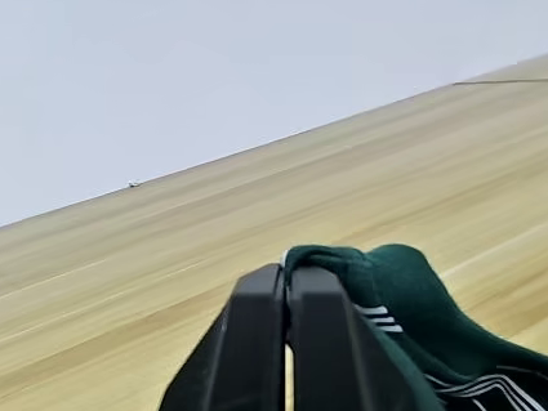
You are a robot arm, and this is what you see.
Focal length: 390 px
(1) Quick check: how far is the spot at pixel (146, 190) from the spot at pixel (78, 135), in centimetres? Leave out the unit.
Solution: 15.1
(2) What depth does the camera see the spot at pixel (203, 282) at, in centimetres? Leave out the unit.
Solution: 38.3
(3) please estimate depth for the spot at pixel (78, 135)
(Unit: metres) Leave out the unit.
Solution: 0.702
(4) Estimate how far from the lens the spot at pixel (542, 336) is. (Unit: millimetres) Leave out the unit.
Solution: 239
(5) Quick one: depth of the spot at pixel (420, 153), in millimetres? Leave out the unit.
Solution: 591
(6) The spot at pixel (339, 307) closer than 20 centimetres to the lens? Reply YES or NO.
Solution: YES
